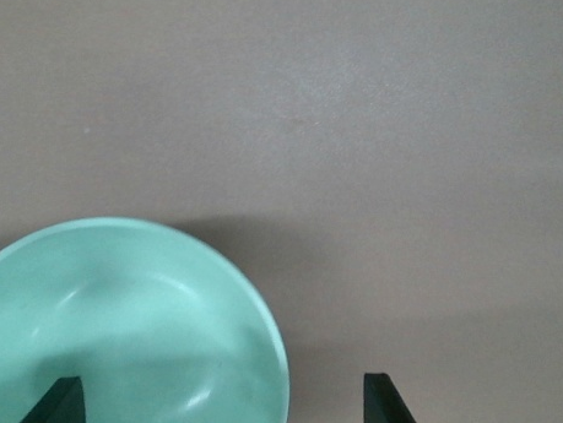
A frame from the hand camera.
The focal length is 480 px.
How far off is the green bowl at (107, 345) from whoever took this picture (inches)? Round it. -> 8 inches.
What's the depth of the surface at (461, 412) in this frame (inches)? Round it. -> 9 inches.
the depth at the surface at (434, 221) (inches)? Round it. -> 9 inches.
